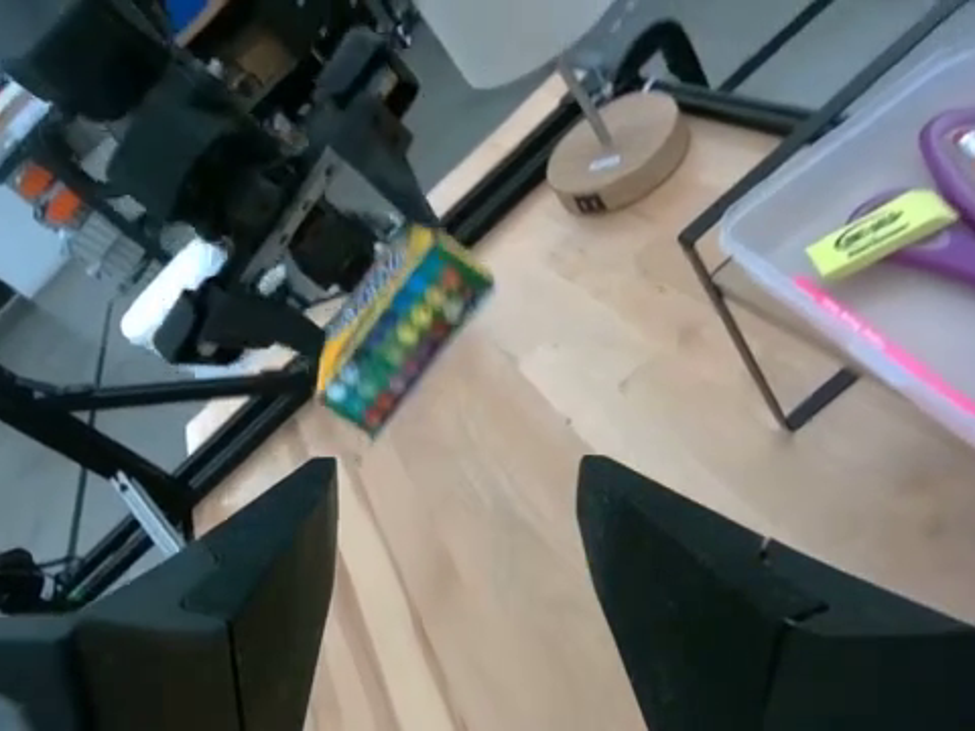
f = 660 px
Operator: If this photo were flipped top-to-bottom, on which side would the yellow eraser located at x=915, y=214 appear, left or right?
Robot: Right
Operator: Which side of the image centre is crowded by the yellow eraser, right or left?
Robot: Right
